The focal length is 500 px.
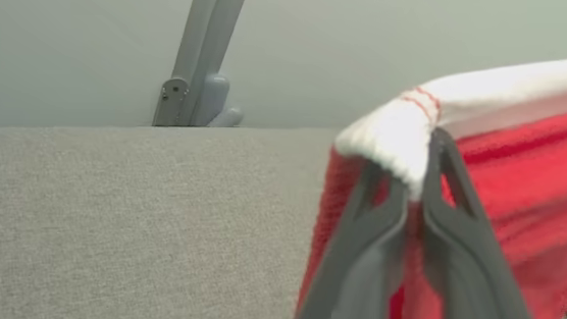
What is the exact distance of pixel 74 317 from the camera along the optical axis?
329mm

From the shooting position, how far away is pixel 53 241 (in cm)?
36.1

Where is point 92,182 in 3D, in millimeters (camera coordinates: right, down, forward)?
(-136, 16, 404)

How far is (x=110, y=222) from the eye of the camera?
38.3 cm

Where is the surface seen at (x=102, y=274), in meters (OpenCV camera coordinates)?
(-0.112, 0.072, 0.353)

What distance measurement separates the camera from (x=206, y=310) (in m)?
0.355

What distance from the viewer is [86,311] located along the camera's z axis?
33.3 centimetres

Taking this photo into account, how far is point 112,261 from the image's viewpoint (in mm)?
362

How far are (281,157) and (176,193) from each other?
0.109m

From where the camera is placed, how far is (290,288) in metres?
0.386

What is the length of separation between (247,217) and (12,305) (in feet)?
0.531

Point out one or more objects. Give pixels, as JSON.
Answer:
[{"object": "red fabric garment", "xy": [560, 165]}]

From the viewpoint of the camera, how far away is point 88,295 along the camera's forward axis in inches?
13.41

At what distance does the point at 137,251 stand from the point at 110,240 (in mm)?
19
